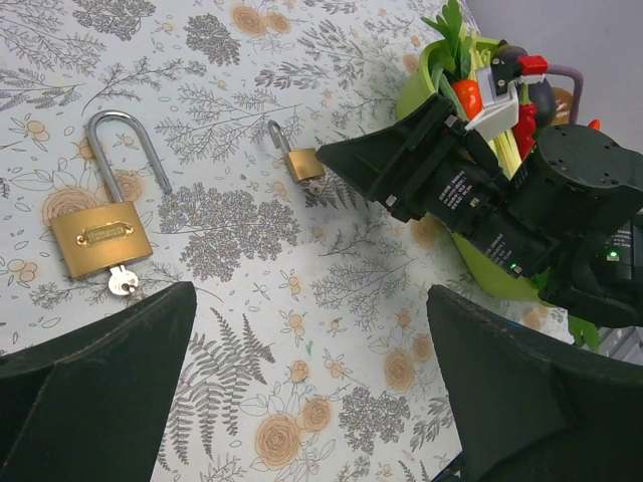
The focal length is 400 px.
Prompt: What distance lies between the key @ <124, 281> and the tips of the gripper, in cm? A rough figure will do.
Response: About 20 cm straight-line.

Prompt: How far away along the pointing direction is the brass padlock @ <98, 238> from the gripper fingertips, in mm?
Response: Close to 99 mm.

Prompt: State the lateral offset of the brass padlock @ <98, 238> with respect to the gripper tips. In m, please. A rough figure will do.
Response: Something like 0.15 m left.

